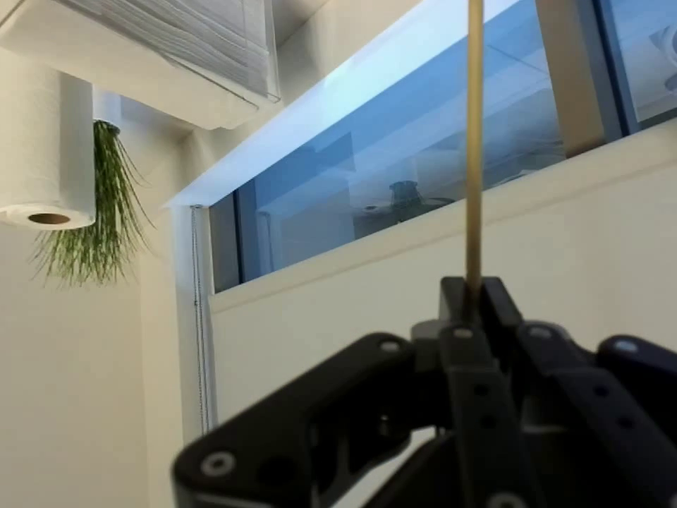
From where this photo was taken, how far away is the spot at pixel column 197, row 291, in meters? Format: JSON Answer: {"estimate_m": 1.185}
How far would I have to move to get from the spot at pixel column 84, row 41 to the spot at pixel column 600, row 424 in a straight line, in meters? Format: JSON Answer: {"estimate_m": 0.520}
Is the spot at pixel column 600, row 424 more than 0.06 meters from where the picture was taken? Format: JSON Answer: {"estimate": true}
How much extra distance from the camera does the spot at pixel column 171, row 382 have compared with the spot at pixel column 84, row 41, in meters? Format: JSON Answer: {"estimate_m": 0.685}
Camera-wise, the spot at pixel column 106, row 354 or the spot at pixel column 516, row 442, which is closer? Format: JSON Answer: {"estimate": "spot at pixel column 516, row 442"}
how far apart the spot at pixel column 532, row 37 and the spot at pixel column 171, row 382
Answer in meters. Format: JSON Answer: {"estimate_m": 0.973}
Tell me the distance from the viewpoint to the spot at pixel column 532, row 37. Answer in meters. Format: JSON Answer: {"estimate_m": 0.676}
